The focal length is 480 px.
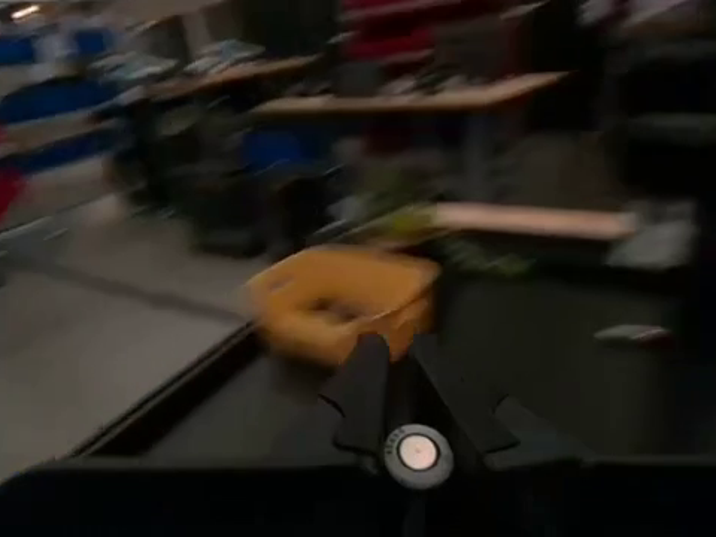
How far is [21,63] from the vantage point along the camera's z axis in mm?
3300

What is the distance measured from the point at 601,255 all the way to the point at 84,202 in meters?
4.240

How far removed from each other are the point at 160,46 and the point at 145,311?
2.527 metres

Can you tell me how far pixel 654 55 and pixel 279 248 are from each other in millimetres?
2470

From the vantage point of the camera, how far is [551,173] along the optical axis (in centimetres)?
302.0

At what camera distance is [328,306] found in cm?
48.8

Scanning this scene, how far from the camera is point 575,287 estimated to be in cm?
47.8

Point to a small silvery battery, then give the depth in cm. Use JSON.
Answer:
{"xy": [419, 451], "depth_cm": 8.0}

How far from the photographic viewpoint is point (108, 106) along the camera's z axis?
11.582 feet

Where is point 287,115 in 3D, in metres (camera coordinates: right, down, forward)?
(-0.497, -1.064, 3.358)

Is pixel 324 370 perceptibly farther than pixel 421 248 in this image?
No

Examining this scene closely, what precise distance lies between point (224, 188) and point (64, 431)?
1456mm

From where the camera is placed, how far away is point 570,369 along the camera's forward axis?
0.373 meters

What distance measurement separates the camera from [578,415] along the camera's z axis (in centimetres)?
33.0

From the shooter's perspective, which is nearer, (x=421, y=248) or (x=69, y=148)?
(x=421, y=248)

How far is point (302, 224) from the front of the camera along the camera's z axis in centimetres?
240.4

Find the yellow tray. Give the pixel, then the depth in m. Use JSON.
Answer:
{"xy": [345, 305], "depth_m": 0.484}

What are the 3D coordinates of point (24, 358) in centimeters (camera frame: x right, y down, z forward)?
(-149.9, 40.5, 210.6)

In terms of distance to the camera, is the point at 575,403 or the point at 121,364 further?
the point at 121,364
